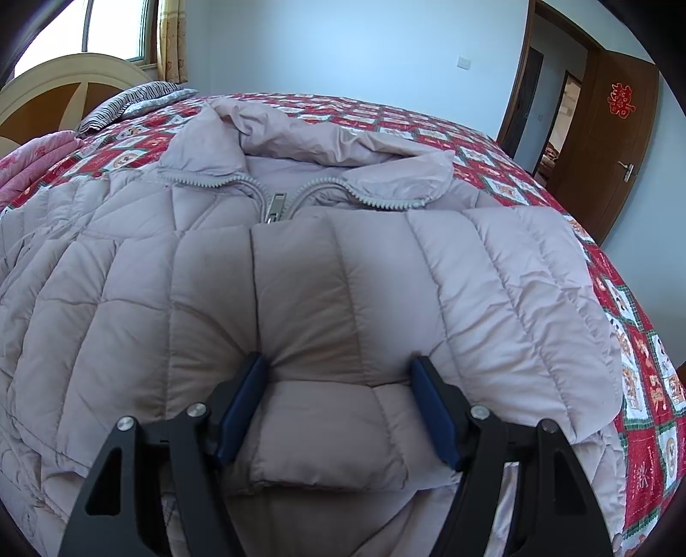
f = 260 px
The image puts the pale pink quilted puffer jacket at (299,266) at a depth of 12.5 centimeters.
In camera coordinates, the point at (283,310) has a depth of 11.2 centimeters.
The straight-line distance between the point at (233,329) and the pale pink quilted puffer jacket at (299,266) is 4.3 centimeters.
